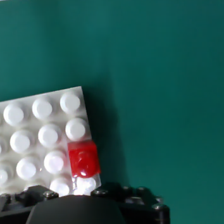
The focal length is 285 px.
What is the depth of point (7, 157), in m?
0.339
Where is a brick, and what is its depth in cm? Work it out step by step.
Position in the image: (83, 159)
Edges: (70, 161), (97, 157)
Size in pixels = √((97 − 70)² + (161 − 157)²) = 27 px
True size ≈ 3.1 cm
Distance = focal length × true size ÷ size in pixels = 285 × 3.1 ÷ 27 = 32.7 cm
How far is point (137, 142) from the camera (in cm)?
37.4
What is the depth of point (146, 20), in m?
0.352
